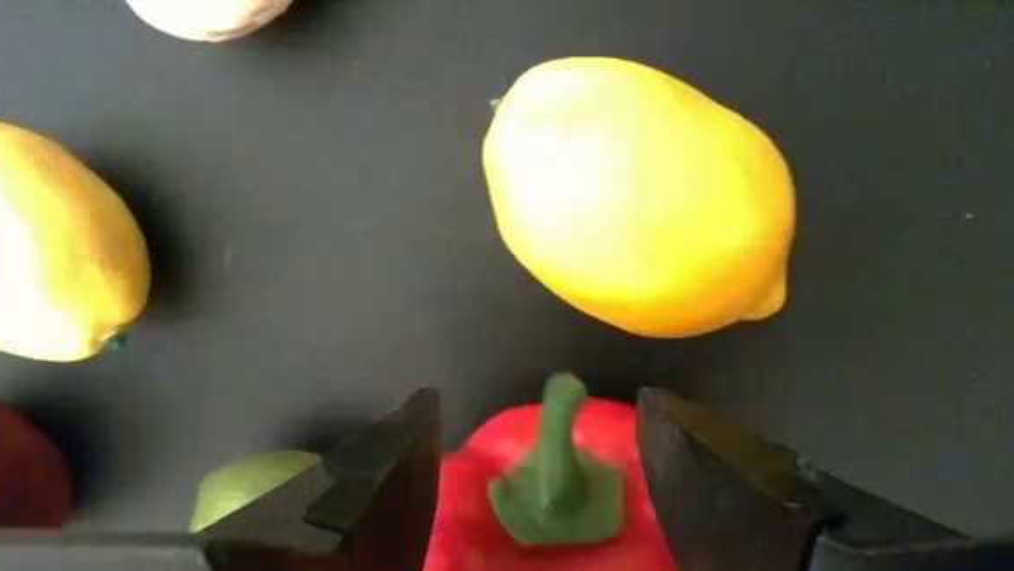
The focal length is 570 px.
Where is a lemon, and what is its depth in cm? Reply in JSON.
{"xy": [640, 179], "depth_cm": 9.8}
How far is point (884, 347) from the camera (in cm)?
13.9
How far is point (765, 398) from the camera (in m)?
0.145
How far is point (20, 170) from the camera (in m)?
0.127
